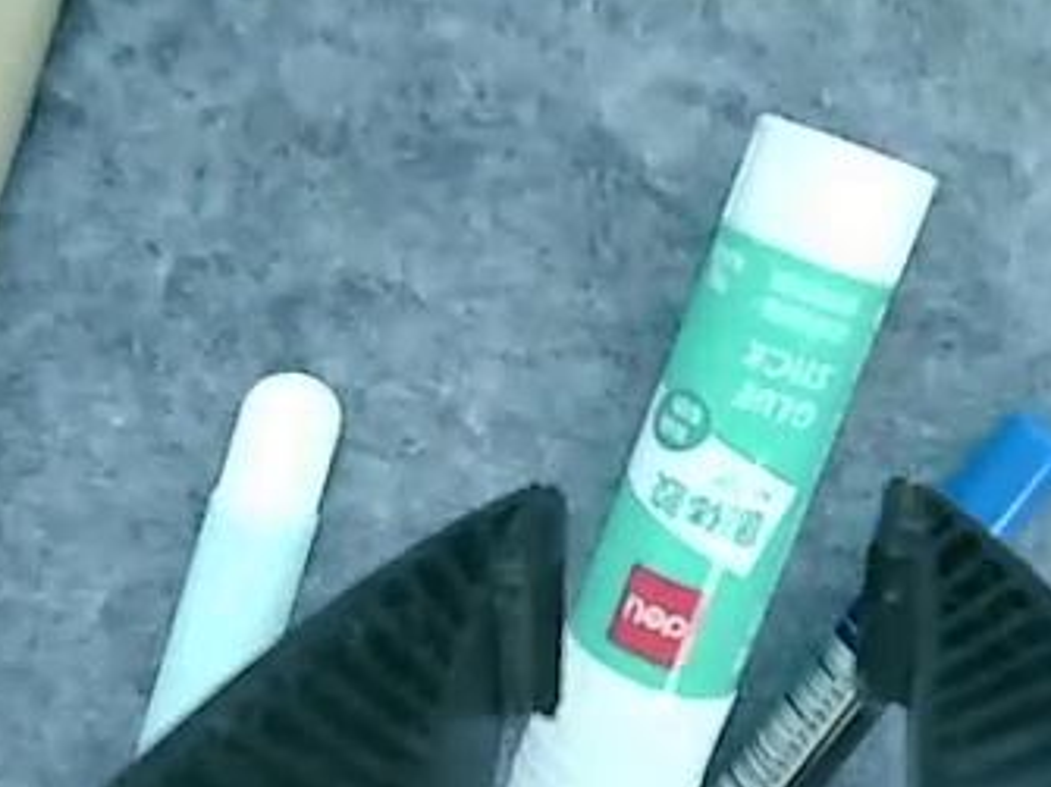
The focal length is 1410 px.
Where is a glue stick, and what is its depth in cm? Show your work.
Position in the image: (741, 421)
Edge pixels: (623, 473), (793, 537)
Size in pixels = sqrt((793 - 623)^2 + (537 - 473)^2) = 182 px
Physical size ≈ 1.9 cm
Distance = focal length * physical size / size in pixels = 1410 * 1.9 / 182 = 14.7 cm
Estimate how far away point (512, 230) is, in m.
0.16
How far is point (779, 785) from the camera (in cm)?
15.4
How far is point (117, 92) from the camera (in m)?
0.16
